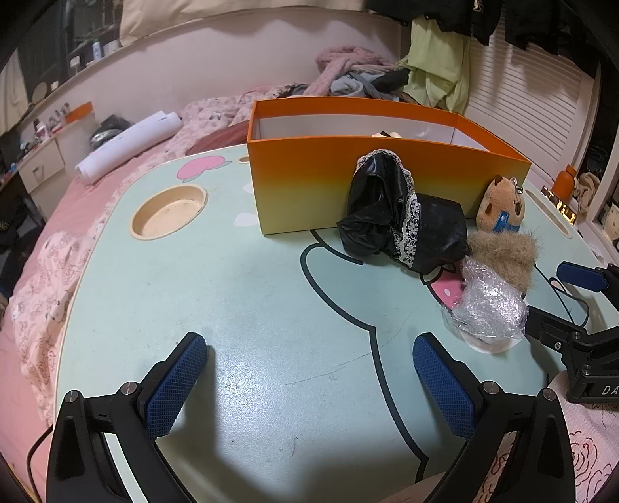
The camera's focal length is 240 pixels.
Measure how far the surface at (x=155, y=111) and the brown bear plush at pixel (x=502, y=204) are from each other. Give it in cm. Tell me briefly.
148.6 centimeters
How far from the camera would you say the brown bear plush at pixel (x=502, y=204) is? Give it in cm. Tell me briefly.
13.5 centimeters.
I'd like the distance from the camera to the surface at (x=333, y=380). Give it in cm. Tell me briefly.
Looks like 9.8 centimeters.
